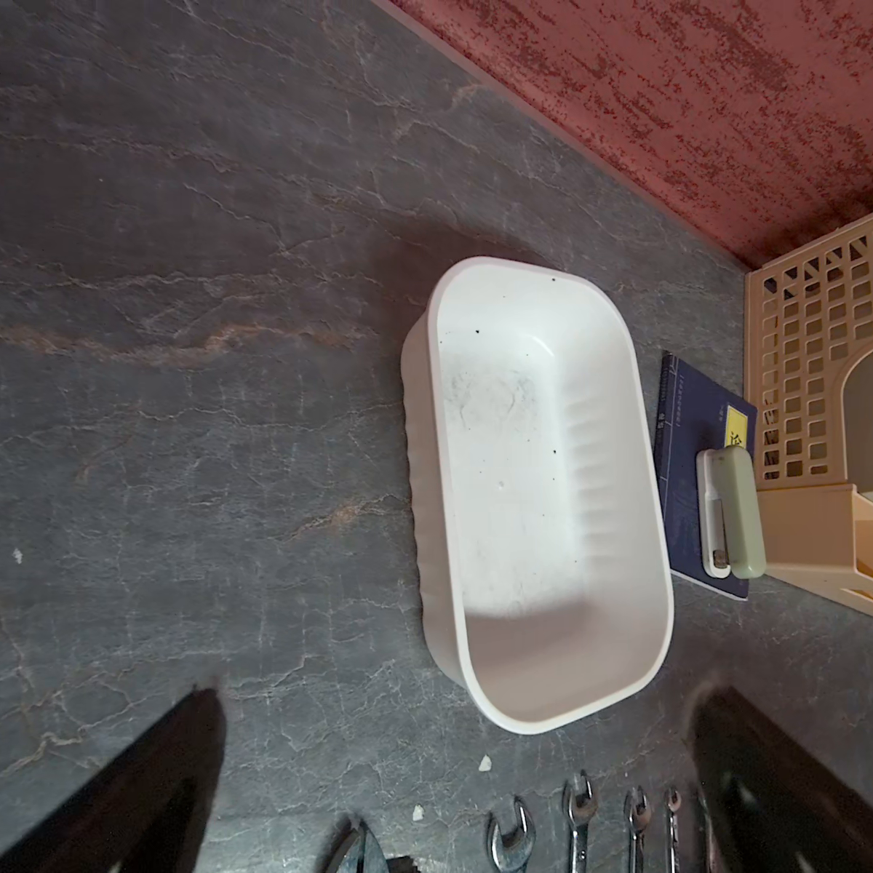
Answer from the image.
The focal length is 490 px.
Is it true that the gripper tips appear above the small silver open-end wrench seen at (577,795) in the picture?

Yes.

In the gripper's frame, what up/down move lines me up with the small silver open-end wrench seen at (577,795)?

Down by 11 in.

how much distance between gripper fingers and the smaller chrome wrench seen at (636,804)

About 14 in.

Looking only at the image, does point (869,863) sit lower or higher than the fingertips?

Lower.

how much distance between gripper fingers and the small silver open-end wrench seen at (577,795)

About 12 in.

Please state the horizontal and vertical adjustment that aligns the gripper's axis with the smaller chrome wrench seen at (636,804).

Right by 5 in, down by 12 in.

